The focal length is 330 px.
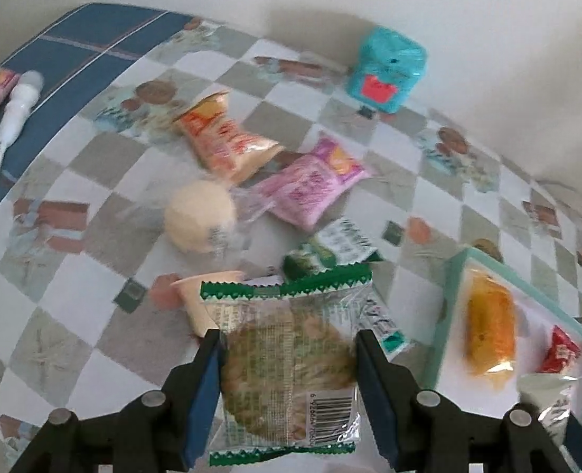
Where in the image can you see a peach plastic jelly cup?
(198, 298)

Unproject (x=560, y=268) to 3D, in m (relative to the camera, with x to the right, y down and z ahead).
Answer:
(0.397, 0.039, 0.356)

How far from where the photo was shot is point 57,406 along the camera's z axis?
0.172 meters

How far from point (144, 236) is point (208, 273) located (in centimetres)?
6.4

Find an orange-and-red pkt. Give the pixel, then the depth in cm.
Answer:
(225,139), 27.0 cm

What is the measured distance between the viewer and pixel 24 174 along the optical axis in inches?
9.69

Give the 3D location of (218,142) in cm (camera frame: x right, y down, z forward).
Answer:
(-6.3, -8.2, 27.1)

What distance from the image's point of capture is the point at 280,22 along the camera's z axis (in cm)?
39.9

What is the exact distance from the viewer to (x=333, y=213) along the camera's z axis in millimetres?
301

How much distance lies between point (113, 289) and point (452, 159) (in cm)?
41.4

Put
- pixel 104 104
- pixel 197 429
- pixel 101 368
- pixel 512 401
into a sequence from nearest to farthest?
1. pixel 197 429
2. pixel 101 368
3. pixel 512 401
4. pixel 104 104

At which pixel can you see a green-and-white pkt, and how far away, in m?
(335,246), 0.258 m

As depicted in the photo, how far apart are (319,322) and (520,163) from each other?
1.640 feet

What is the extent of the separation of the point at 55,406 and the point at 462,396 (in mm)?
345

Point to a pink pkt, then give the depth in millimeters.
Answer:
(315, 183), 269 millimeters

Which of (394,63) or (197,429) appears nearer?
(197,429)

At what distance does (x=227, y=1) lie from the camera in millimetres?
390

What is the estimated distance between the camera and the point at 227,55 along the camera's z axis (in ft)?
1.256

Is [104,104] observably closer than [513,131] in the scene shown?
Yes

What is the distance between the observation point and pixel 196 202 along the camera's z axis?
9.11 inches

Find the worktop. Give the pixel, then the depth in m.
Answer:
[40, 357], 0.185 m

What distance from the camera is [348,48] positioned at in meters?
0.400
